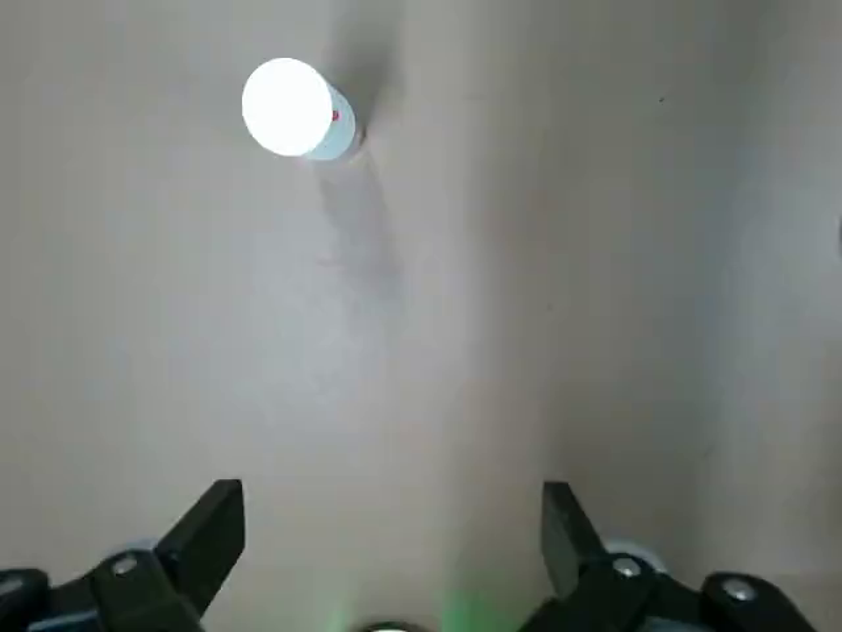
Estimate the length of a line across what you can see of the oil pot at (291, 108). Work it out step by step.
Actual span ≈ 6.0 cm
Opposite edges: (264, 148), (328, 82)
Apparent span = √((328 - 264)² + (148 - 82)²) = 92 px
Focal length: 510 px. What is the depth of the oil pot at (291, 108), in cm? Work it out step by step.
Distance from the camera = focal length × actual span / apparent span = 510 × 6.0 / 92 = 33.3 cm
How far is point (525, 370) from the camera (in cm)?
56.8
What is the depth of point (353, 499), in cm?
61.3
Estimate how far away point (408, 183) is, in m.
0.51
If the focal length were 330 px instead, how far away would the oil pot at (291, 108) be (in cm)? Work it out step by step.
Distance from the camera = focal length × actual span / apparent span = 330 × 6.0 / 92 = 21.5 cm
